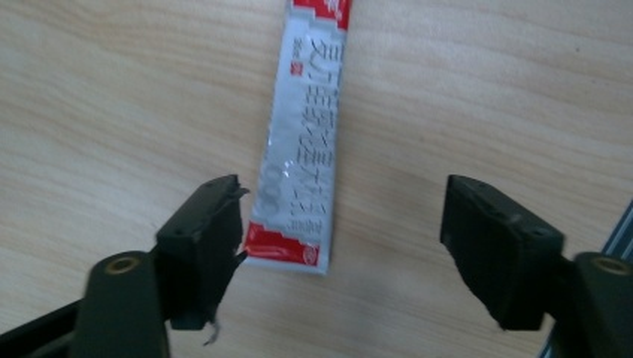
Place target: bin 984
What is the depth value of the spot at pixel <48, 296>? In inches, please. 5.4 inches
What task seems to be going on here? The gripper seems to be getting into place to pick something up from the wooden surface.
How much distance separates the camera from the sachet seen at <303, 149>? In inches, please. 4.3 inches
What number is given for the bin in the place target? Bin 984
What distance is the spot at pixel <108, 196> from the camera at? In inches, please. 5.0 inches
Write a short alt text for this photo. A slim silver and red packet lies on a wooden surface between two black gripper fingers.
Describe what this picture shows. The picture shows a narrow silvery packet with red ends and dark printed writing on a light wood surface, with black gripper fingers on either side.
